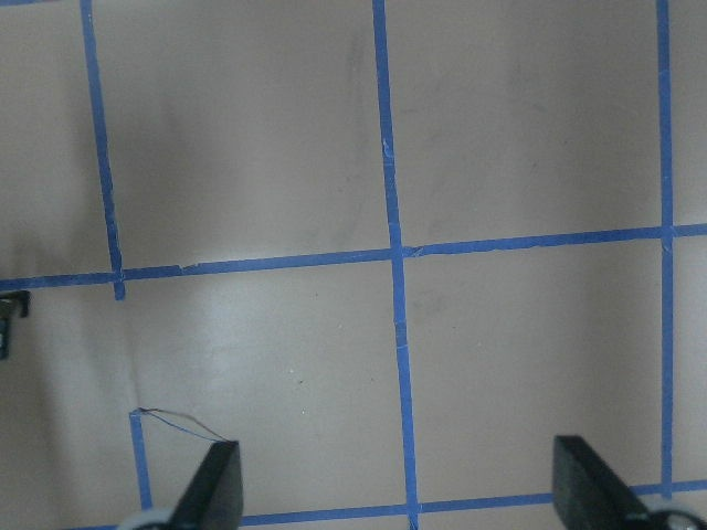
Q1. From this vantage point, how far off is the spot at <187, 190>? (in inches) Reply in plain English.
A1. The spot at <187, 190> sits about 17.4 inches away.

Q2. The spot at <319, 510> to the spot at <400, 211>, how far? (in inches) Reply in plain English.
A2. That's roughly 11.4 inches.

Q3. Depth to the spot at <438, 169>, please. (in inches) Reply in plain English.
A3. About 17.3 inches.

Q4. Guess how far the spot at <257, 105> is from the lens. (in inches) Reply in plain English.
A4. The camera is 17.1 inches from the spot at <257, 105>.

